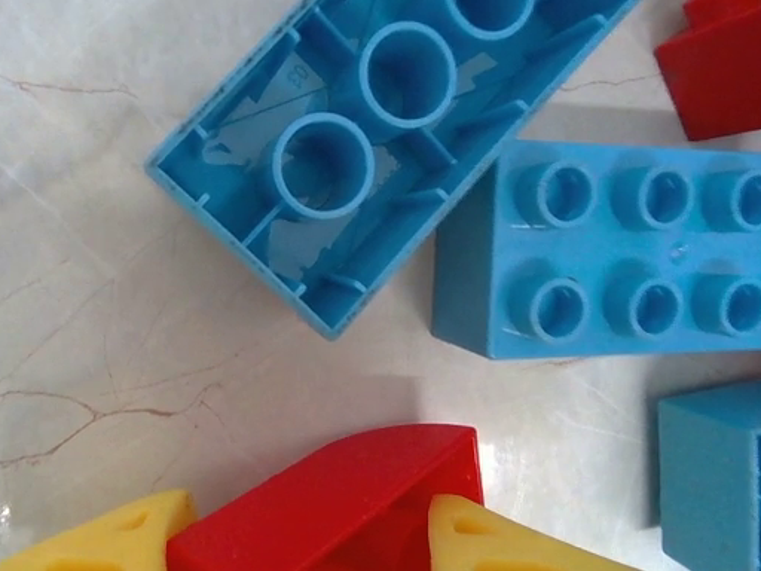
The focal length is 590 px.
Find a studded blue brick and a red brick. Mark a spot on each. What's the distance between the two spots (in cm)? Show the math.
Studded blue brick: pixel (635, 272), depth ~ 8.7 cm
Red brick: pixel (345, 488), depth ~ 8.3 cm
Difference in the image plane ~ 5.4 cm
Depth difference = 8.7 - 8.3 = 0.4 cm
Total distance = sqrt(difference in the image plane**2 + depth difference**2) = sqrt(5.4**2 + 0.4**2) = 5.4 cm
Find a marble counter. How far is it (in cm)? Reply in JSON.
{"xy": [11, 250], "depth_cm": 8.6}
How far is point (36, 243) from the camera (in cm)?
8.6
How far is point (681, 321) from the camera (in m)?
0.090
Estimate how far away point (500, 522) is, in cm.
7.9
